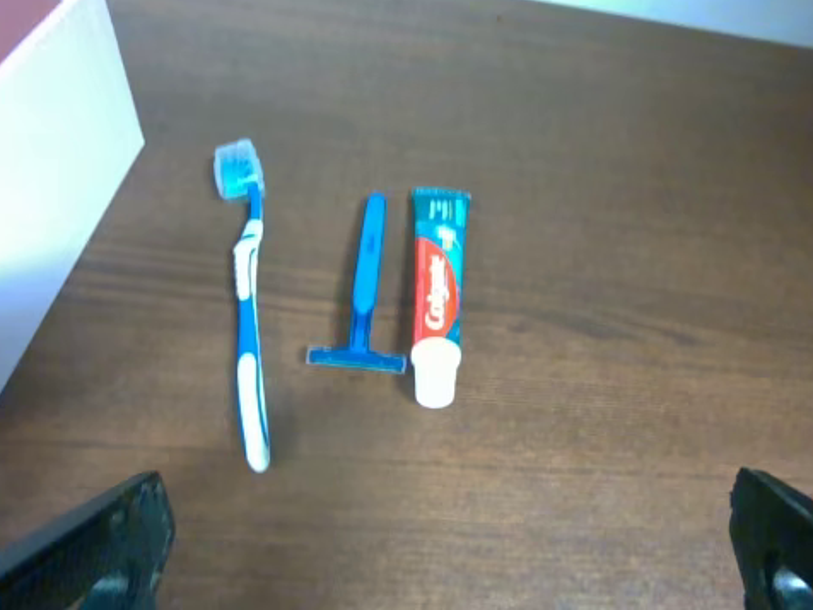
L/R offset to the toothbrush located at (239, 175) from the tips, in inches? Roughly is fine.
Left by 4 inches

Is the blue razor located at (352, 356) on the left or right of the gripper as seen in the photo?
Left

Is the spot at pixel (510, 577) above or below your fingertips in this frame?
Below

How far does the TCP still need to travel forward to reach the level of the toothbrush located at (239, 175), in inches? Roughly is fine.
9 inches

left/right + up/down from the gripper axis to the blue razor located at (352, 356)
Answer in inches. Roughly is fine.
Left by 2 inches, then down by 2 inches

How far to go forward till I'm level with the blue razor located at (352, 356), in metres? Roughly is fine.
0.15 metres

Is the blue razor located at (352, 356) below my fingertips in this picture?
No

